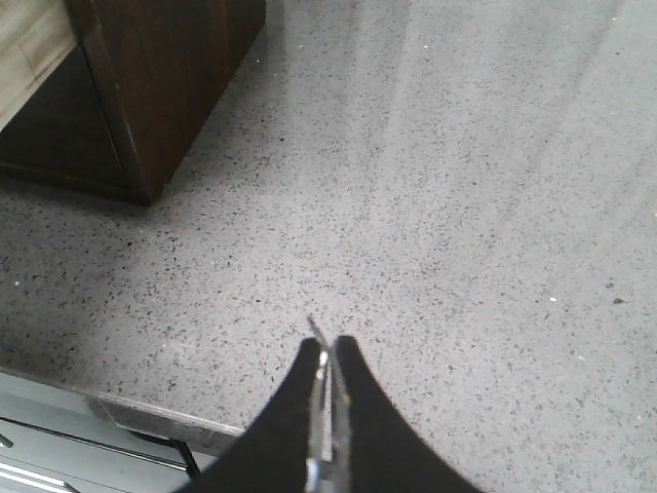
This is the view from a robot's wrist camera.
What's the camera depth reading for pixel (288, 198) in mm? Tell me briefly.
Somewhere near 348mm.
How far into the scene is pixel (352, 167), counting from the camera in mm? Tell me briefly.
Approximately 372mm.
Is pixel (352, 52) farther from the camera than pixel (15, 104)? True or false?
True
Give me the depth of pixel (468, 433). Give it in mm. Tell me briefly.
Somewhere near 256mm.
Who's closer to the camera, pixel (247, 349) or pixel (469, 61)? Tell me briefly.
Pixel (247, 349) is closer.
